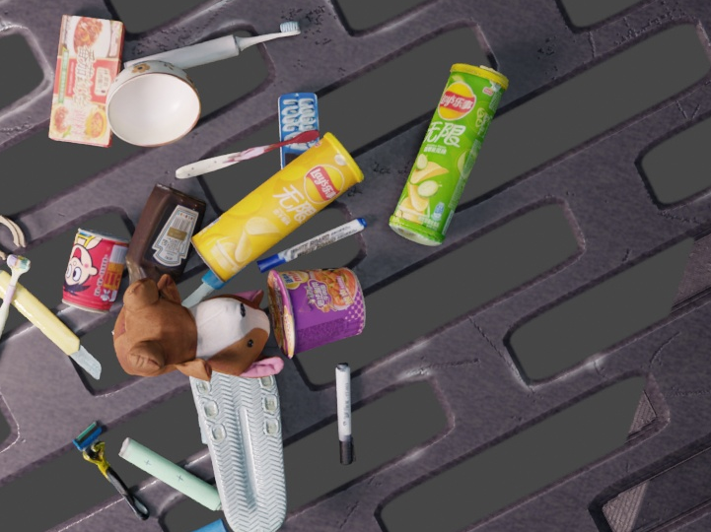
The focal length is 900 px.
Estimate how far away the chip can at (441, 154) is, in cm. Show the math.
Opposite edges: (483, 66), (412, 241)
Real size across the line of sight ≈ 23.2 cm
Size in pixels = √((483 − 412)² + (241 − 66)²) = 189 px
Depth = focal length × real size / size in pixels = 900 × 23.2 / 189 = 110.5 cm
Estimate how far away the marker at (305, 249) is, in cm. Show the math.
Opposite edges: (258, 268), (366, 221)
Real size across the line of sight ≈ 14.8 cm
Size in pixels = √((366 − 258)² + (268 − 221)²) = 118 px
Depth = focal length × real size / size in pixels = 900 × 14.8 / 118 = 112.9 cm
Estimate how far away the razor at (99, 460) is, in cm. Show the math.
Opposite edges: (84, 429), (148, 517)
Real size across the line of sight ≈ 13.8 cm
Size in pixels = √((148 − 84)² + (517 − 429)²) = 109 px
Depth = focal length × real size / size in pixels = 900 × 13.8 / 109 = 113.9 cm
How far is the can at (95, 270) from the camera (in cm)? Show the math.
Opposite edges: (104, 234), (83, 310)
Real size across the line of sight ≈ 9.7 cm
Size in pixels = √((104 − 83)² + (310 − 234)²) = 79 px
Depth = focal length × real size / size in pixels = 900 × 9.7 / 79 = 110.5 cm
